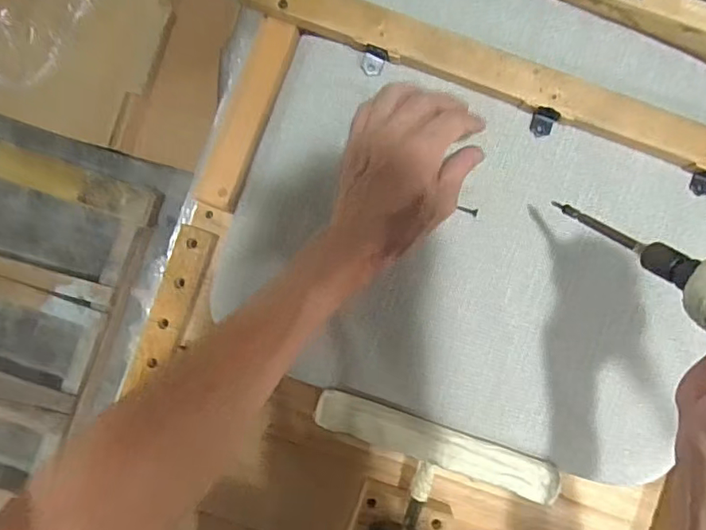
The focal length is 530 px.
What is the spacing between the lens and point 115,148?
1116 millimetres

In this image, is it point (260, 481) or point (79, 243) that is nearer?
point (260, 481)

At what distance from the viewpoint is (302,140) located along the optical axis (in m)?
0.457

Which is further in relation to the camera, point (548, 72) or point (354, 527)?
point (354, 527)

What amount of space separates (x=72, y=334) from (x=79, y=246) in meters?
0.210

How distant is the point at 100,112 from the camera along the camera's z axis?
115.4 cm

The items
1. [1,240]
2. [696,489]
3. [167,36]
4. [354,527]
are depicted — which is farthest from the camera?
[1,240]

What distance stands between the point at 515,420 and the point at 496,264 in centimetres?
13.1

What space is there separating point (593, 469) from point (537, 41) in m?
0.366

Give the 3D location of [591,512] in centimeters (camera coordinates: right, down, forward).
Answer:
(22.8, 23.7, 49.7)

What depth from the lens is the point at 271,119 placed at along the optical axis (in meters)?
0.468

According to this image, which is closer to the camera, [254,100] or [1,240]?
[254,100]

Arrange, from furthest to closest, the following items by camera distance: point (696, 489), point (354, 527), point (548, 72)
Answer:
point (354, 527) > point (548, 72) > point (696, 489)

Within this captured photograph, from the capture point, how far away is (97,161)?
1.275m

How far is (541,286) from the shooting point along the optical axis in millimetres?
438

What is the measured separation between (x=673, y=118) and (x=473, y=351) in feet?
0.836

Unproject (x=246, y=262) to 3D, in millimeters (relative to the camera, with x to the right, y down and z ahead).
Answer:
(-90, -2, 458)

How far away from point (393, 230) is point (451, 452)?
0.200 metres

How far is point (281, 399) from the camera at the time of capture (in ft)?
1.689

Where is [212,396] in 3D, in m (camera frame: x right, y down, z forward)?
(-0.075, 0.071, 0.291)

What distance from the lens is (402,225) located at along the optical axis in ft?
1.190

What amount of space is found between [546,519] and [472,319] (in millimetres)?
223

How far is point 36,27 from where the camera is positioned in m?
1.135
